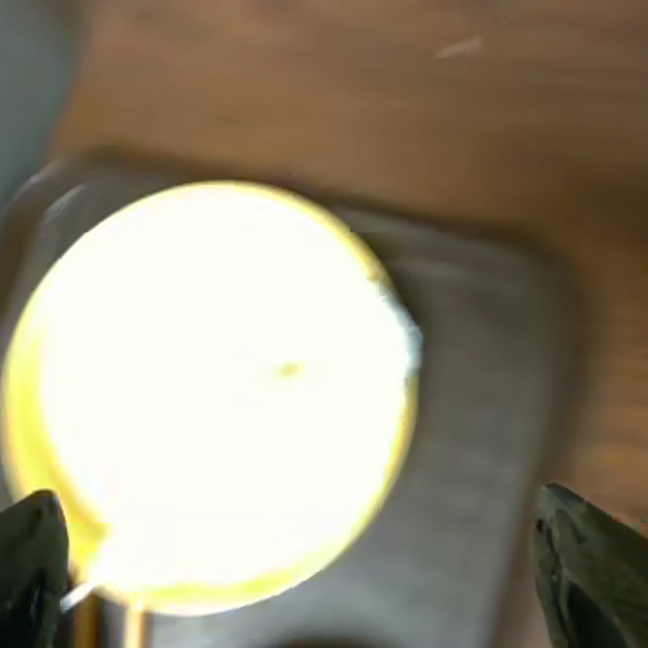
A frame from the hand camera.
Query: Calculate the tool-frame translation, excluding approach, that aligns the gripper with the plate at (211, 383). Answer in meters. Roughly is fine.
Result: Left by 0.04 meters, then down by 0.07 meters.
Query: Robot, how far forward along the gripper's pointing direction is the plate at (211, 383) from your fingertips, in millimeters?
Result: Roughly 169 millimeters.
